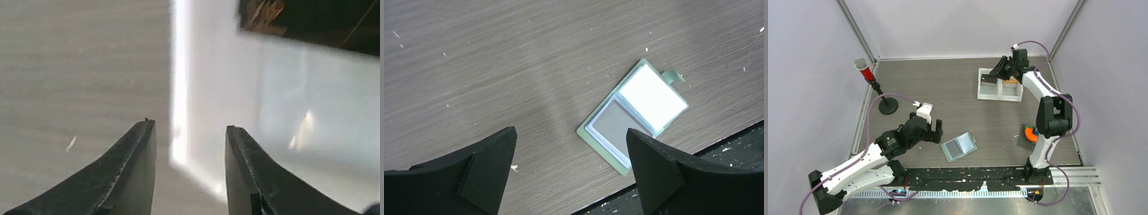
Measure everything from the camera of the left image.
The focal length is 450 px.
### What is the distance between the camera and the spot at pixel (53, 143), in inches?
18.0 inches

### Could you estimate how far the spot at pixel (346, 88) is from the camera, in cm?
25.6 centimeters

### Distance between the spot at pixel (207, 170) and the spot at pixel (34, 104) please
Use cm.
27.5 centimeters

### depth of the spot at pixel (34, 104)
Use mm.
469 millimeters

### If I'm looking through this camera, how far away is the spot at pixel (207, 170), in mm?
259 millimeters

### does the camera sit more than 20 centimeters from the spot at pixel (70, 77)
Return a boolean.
True

